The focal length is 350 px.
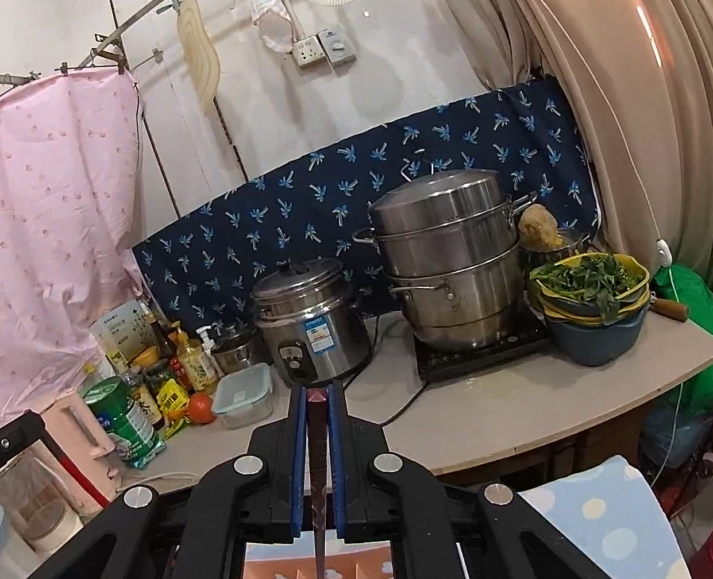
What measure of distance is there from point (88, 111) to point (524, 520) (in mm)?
1324

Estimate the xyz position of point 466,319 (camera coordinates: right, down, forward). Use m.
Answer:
(0.205, 0.054, 0.640)

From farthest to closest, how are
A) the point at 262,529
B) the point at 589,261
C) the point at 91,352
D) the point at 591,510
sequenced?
the point at 91,352, the point at 589,261, the point at 591,510, the point at 262,529

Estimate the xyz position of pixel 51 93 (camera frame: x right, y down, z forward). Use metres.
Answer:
(-0.905, -0.634, 0.660)

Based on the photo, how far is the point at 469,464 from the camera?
47.0cm

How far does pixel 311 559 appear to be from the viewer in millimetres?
273

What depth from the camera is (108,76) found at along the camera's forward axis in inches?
32.95

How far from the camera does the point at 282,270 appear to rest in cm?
88.4

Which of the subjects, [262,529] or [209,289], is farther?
[209,289]

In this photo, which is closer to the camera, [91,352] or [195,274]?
[91,352]

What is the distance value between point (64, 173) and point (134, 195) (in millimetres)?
321

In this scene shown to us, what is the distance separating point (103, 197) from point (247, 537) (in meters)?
1.20

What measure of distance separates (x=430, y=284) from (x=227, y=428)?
0.56m

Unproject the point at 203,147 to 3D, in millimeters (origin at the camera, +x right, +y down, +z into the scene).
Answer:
(-500, -485, 1045)

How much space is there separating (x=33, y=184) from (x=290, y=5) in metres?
0.97

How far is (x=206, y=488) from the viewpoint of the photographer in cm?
6.3

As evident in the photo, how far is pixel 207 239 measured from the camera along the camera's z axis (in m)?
1.03

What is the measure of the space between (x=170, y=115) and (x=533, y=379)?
130.7 cm

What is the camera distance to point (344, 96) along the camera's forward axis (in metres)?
0.98

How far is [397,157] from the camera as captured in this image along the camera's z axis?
0.91 metres

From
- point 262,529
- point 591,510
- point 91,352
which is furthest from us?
point 91,352

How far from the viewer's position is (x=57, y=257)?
2.437 feet

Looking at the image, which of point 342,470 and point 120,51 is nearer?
point 342,470
